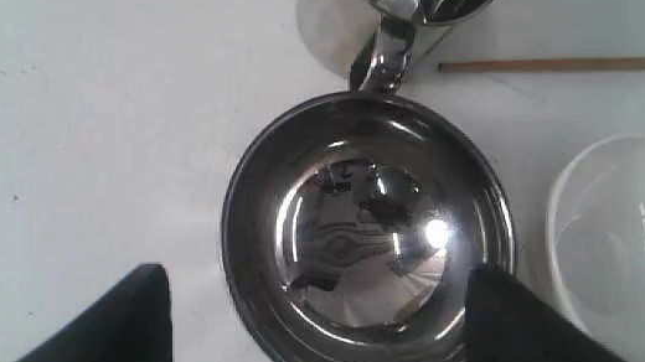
Prompt: State the distance between the gripper fingertips and the white bowl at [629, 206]. Roughly is fine.
Response: Roughly 254 millimetres.

